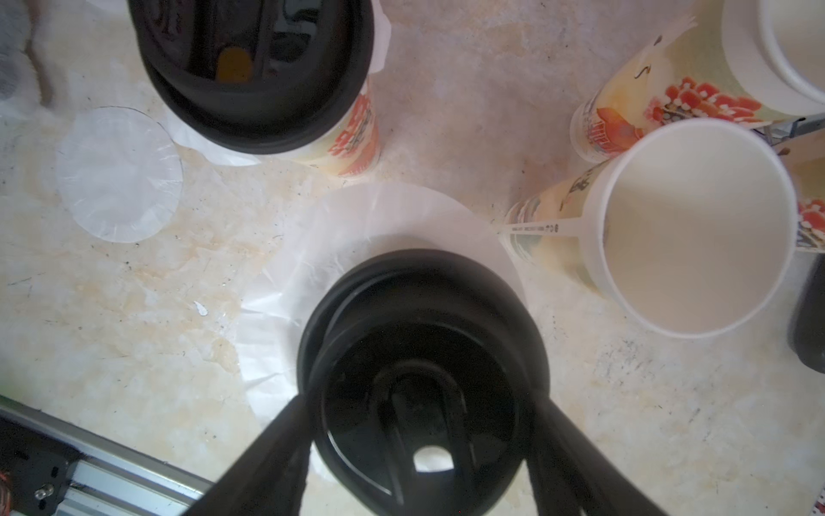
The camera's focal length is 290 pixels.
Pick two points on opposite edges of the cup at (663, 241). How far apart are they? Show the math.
True span ≈ 8.6 cm
Opposite edges: (619, 157), (712, 335)
Span in pixels = √((712 - 619)² + (335 - 157)²) = 201 px
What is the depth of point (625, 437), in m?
0.313
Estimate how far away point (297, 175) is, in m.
0.284
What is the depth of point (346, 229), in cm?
11.5
